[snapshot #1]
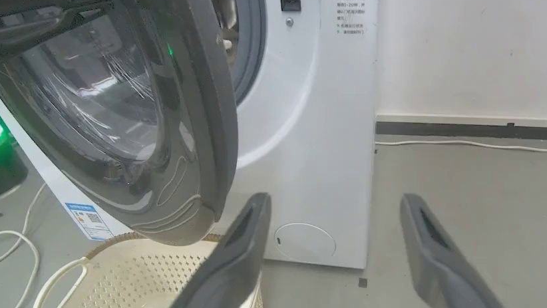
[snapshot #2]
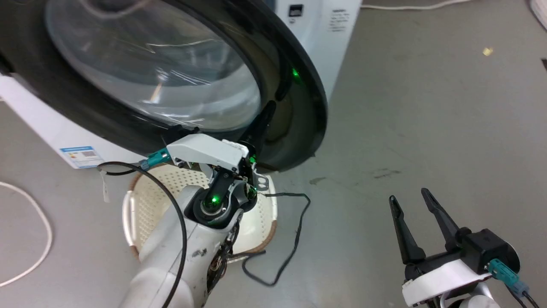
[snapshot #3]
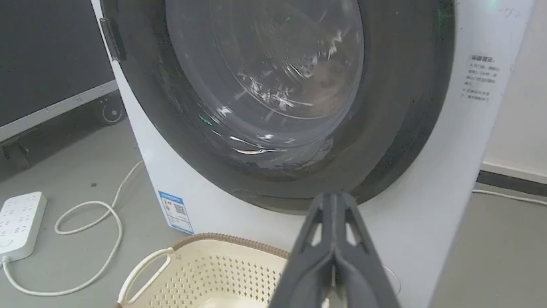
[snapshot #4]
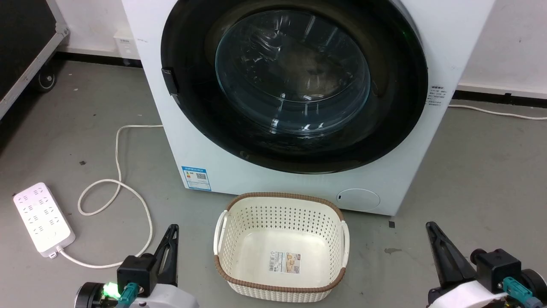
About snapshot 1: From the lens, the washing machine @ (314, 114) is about 425 mm away.
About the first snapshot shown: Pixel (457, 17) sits 774 mm from the camera.
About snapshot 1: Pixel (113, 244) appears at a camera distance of 574 mm.
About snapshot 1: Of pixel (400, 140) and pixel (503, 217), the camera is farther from pixel (400, 140).
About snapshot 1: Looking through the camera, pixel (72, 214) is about 722 mm away.
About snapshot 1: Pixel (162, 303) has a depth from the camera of 619 mm.
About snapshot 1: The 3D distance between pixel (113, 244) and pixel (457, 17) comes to 898 mm.
